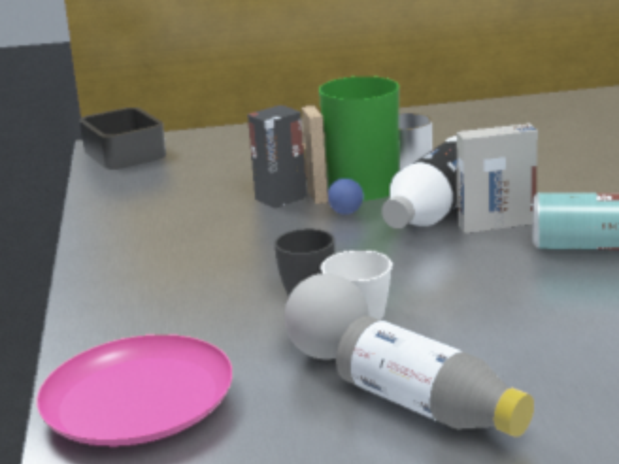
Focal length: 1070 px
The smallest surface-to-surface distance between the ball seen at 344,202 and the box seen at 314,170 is 1.8 centimetres.
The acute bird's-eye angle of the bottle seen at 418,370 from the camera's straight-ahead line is 44°.
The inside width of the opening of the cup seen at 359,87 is 8.3 centimetres.
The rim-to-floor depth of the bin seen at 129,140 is 3.6 centimetres.
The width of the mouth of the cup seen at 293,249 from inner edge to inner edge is 4.9 centimetres.
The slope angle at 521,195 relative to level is 90°.
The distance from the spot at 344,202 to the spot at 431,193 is 10.1 centimetres.
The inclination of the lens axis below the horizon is 24°.
